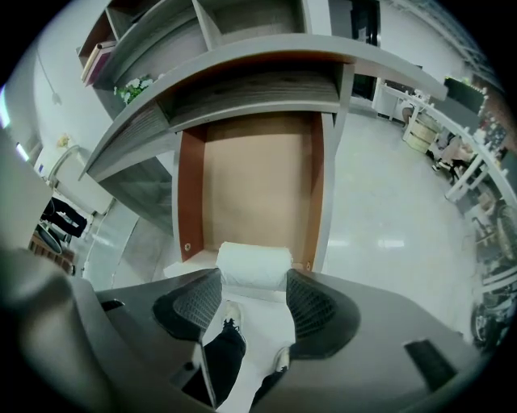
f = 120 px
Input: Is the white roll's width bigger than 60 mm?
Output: no
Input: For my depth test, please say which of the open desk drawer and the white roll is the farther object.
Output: the open desk drawer
